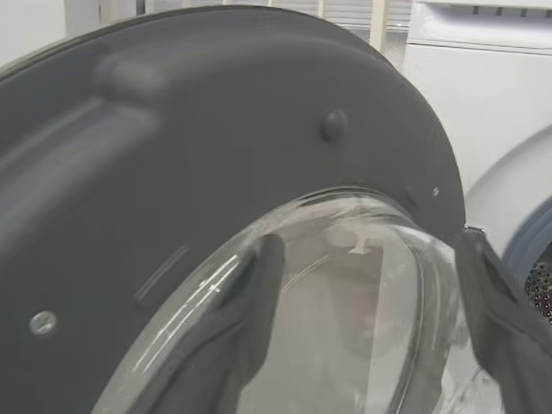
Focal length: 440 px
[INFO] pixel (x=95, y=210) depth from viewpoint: 14 cm
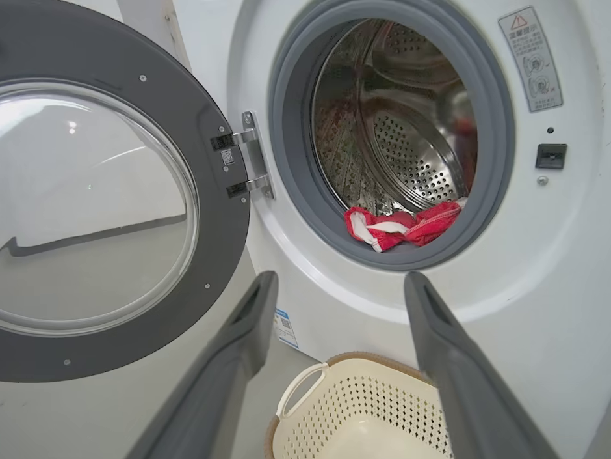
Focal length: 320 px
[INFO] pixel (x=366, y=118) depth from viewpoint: 80 cm
